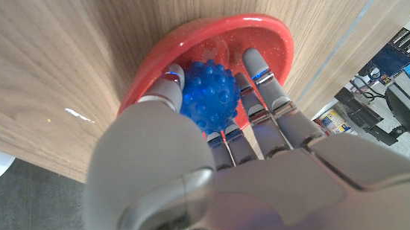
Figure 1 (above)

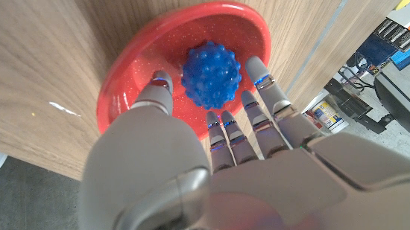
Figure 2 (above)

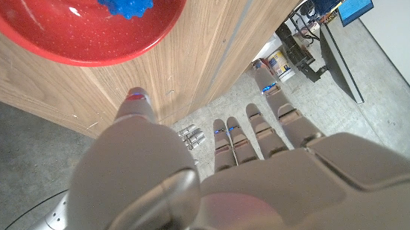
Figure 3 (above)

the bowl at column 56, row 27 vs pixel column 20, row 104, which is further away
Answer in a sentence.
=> Comparing how far the bowl at column 56, row 27 and pixel column 20, row 104 are from the camera, the farther is pixel column 20, row 104.
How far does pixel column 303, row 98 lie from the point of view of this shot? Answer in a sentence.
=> Pixel column 303, row 98 appears at a camera distance of 130.8 centimetres.
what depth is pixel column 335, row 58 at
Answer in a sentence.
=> The picture puts pixel column 335, row 58 at a depth of 75.0 centimetres.
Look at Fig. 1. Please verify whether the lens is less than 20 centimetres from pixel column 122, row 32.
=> Yes
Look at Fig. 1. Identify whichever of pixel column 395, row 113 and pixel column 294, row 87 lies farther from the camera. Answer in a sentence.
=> When pixel column 395, row 113 and pixel column 294, row 87 are compared by camera distance, the farther is pixel column 395, row 113.
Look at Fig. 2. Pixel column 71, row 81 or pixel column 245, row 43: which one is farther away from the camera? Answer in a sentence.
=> From the camera's viewpoint, the farther of pixel column 71, row 81 and pixel column 245, row 43 is pixel column 245, row 43.
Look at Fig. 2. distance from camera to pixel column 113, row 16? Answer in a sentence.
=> Relative to the camera, pixel column 113, row 16 sits at a depth of 12.1 centimetres.
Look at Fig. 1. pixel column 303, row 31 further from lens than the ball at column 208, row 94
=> Yes
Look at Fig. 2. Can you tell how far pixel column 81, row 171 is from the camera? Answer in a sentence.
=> By my estimate, pixel column 81, row 171 is 23.2 centimetres from the camera.
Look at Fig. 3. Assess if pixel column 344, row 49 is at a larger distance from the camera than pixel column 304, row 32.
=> Yes
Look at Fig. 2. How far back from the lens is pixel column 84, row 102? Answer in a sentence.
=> The z-distance from the camera to pixel column 84, row 102 is 15.8 centimetres.
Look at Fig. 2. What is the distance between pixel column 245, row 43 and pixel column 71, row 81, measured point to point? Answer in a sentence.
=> distance from pixel column 245, row 43 to pixel column 71, row 81 is roughly 15.6 centimetres
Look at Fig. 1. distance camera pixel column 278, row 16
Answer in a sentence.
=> Measured from the camera, pixel column 278, row 16 is 17.7 centimetres away.
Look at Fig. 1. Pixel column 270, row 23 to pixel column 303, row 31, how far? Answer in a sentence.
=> Pixel column 270, row 23 and pixel column 303, row 31 sit about 15.4 centimetres from each other.
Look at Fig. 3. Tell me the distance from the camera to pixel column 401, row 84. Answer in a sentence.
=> The depth of pixel column 401, row 84 is 165.2 centimetres.
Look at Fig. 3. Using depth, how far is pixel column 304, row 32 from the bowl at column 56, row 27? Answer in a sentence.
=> Between pixel column 304, row 32 and the bowl at column 56, row 27, the distance is 117.0 centimetres.
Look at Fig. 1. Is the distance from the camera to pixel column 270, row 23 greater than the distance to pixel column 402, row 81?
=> No
